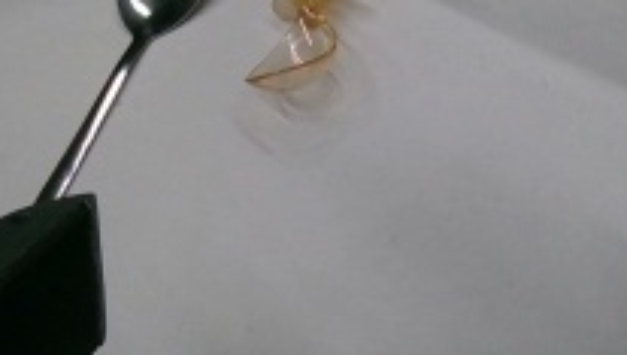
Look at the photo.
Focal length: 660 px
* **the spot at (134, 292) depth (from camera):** 16.1 cm
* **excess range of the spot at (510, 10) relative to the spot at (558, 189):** 4.8 cm
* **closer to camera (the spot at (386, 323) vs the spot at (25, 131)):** the spot at (386, 323)
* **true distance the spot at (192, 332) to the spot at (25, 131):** 9.9 cm
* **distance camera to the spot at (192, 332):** 15.1 cm
